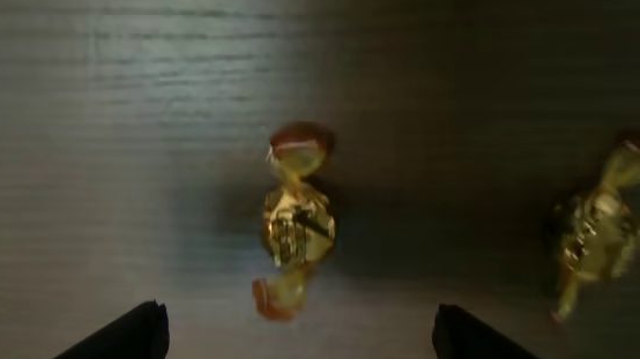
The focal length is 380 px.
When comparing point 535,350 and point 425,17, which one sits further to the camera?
point 535,350

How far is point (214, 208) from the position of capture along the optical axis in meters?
0.118

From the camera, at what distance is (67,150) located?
111mm

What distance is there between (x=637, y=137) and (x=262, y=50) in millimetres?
110

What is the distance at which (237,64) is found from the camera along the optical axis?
0.342 feet

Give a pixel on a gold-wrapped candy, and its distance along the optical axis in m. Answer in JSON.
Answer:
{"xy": [296, 226], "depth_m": 0.108}

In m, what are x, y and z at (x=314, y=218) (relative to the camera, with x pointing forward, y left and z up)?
(0.108, 0.002, -0.011)

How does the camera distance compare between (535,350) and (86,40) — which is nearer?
(86,40)

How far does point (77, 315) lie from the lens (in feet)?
0.428

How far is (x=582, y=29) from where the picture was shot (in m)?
0.103

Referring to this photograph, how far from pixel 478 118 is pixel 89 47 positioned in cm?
11.1

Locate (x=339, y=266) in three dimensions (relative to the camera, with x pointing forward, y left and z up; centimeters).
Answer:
(12.5, -0.6, -2.9)

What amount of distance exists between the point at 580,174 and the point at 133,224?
0.139m

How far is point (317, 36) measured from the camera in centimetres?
10.2

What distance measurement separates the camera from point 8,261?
0.404 feet

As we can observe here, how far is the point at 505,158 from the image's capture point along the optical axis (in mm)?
114

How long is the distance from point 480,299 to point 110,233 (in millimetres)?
126
